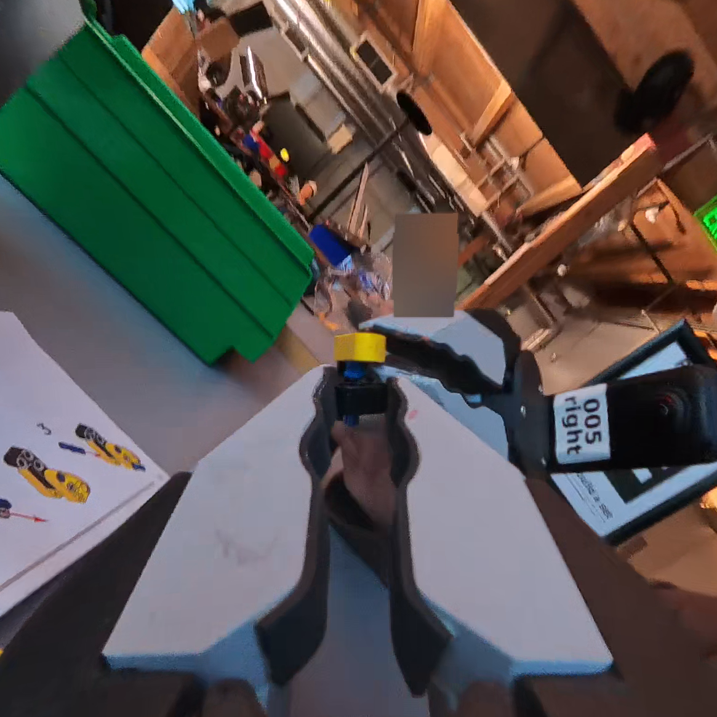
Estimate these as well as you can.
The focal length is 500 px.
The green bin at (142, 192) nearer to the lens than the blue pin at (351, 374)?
No
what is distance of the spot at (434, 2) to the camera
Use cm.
540.7 cm
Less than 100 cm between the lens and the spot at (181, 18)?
No
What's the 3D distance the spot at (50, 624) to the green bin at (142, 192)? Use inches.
12.2 in
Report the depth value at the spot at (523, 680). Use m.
0.057 m
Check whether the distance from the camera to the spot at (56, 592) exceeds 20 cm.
No
